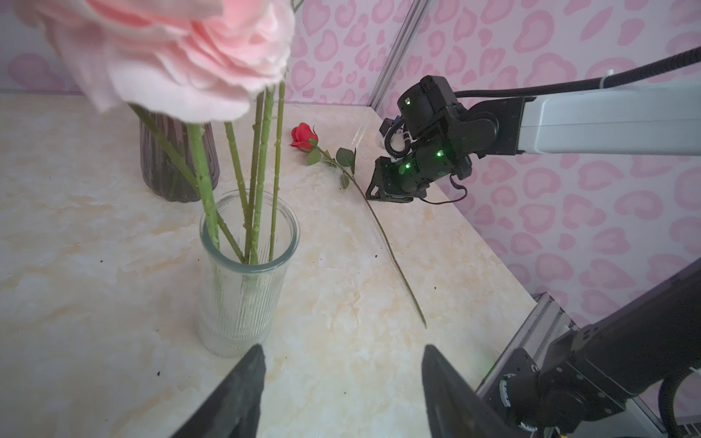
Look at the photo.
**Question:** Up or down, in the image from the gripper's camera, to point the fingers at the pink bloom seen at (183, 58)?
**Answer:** Up

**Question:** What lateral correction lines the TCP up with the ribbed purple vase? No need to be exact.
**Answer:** 25 centimeters to the left

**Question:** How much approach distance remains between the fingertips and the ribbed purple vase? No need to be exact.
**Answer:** 28 centimeters

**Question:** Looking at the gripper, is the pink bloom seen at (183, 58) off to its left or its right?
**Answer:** Left

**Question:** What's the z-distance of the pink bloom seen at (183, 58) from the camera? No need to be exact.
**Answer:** 6 centimeters

